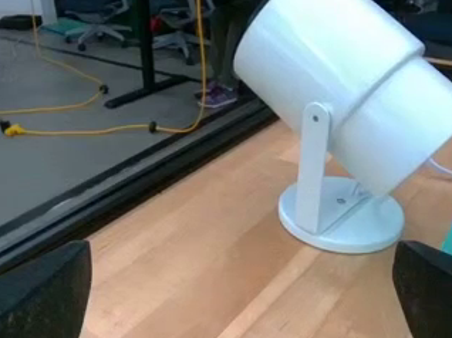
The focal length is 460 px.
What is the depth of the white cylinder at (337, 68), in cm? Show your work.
Real size ~ 14.8 cm
Edges: (264, 3), (432, 152)
Size in the image = sqrt((432 - 264)**2 + (152 - 3)**2) = 225 px
Depth = focal length * real size / size in the image = 460 * 14.8 / 225 = 30.3 cm
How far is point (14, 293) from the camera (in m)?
0.076
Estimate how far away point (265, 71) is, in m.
0.330
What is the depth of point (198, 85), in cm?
279.3
